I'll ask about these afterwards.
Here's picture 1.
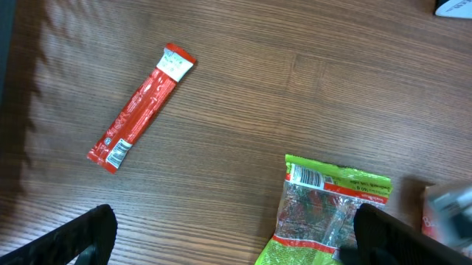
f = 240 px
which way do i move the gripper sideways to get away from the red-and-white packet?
Right
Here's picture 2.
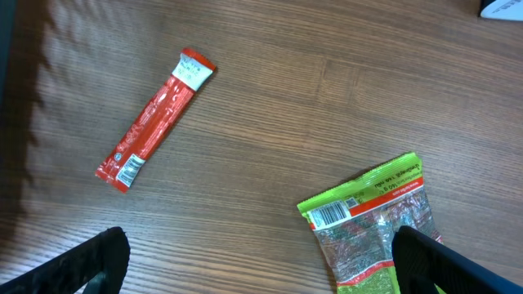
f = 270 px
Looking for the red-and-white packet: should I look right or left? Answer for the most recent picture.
Left
